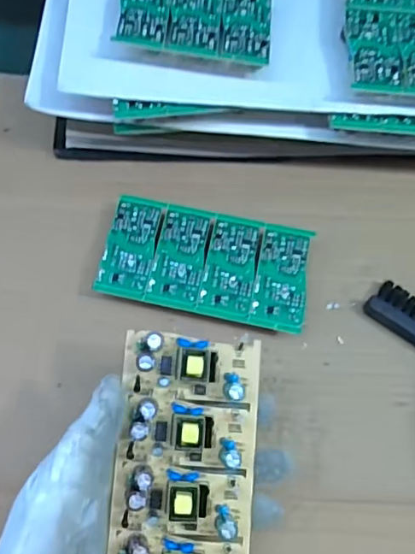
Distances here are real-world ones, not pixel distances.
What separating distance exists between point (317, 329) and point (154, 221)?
131 millimetres

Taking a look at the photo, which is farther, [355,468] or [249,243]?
[249,243]

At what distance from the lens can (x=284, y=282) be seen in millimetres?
368

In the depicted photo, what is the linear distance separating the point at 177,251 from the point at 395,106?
175mm

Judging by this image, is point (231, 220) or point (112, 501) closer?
point (112, 501)

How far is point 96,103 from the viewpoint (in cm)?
36.7

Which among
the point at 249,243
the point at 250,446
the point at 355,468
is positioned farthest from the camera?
the point at 249,243

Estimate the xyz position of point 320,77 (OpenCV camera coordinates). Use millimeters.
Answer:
(76, -134, 379)

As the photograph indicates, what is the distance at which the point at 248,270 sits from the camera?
0.371 m

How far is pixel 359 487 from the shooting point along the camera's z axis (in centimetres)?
33.6

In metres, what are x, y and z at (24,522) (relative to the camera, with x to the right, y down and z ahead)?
(-0.083, 0.111, 0.248)

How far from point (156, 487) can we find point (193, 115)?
238 millimetres

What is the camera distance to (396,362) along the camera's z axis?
362 millimetres

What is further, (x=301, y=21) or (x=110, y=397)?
(x=301, y=21)

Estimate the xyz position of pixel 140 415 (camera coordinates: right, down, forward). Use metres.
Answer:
(-0.034, 0.071, 0.282)

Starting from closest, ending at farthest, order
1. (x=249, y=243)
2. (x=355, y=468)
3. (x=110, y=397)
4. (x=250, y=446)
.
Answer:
1. (x=110, y=397)
2. (x=250, y=446)
3. (x=355, y=468)
4. (x=249, y=243)

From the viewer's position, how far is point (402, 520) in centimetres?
32.6

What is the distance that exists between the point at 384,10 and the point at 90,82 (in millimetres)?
206

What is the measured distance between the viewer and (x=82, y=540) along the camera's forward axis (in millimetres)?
256

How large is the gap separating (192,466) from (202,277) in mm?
124

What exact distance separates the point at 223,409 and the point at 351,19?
27.2 centimetres

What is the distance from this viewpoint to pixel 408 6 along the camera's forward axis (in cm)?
39.0

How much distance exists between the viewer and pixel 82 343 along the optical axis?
1.166 feet
